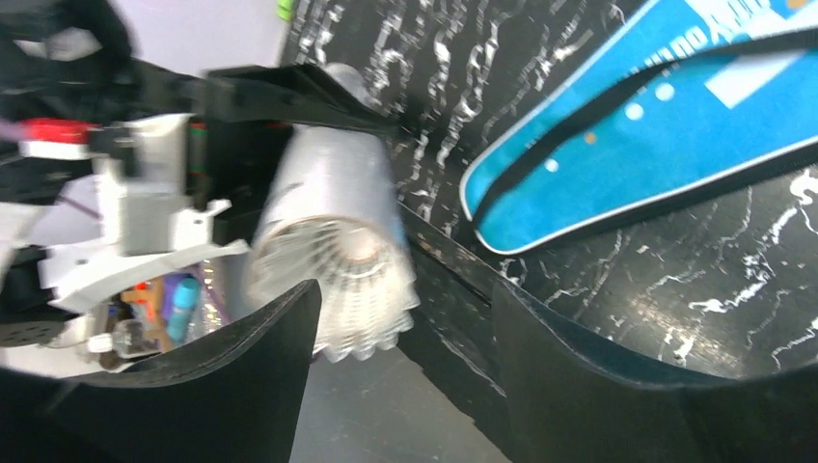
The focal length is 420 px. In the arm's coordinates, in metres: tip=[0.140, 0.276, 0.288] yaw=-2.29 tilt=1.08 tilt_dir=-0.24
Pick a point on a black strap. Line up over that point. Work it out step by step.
Black strap: at (774, 40)
Going straight down, the gripper lands at: (616, 269)
Offset right in the image ≈ 0.105 m
Offset up in the image ≈ 0.157 m
Image right, in the arm's axes = (cos(yaw), sin(yaw)) = (cos(-2.29), sin(-2.29)) = (-0.659, -0.752)
Image up, in the arm's axes = (-sin(yaw), cos(yaw)) = (0.752, -0.659)
Move = offset right · image right + offset up · image up = 0.105 · (-0.659, -0.752) + 0.157 · (0.752, -0.659) = (0.049, -0.182) m
Target = tip + move = (0.140, 0.276) + (0.049, -0.182) = (0.189, 0.094) m
Length of the move = √(0.049² + (-0.182)²) = 0.188 m
Already lined up (within 0.02 m)? 0.188 ≥ 0.02, so no
